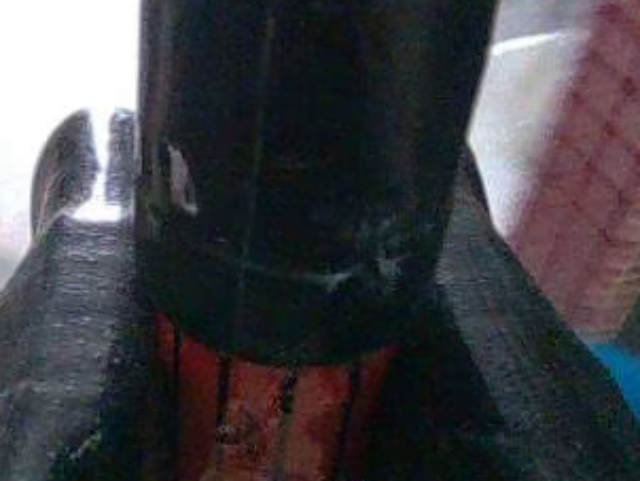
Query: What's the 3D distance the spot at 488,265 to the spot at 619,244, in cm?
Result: 86.0 centimeters.
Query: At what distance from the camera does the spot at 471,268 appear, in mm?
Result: 69 millimeters.
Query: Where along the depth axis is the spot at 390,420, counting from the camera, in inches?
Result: 2.8 inches.
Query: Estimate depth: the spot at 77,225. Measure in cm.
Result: 7.0 centimeters.
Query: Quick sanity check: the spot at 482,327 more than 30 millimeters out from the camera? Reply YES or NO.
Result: YES.
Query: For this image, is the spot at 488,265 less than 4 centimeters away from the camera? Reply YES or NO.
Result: NO.
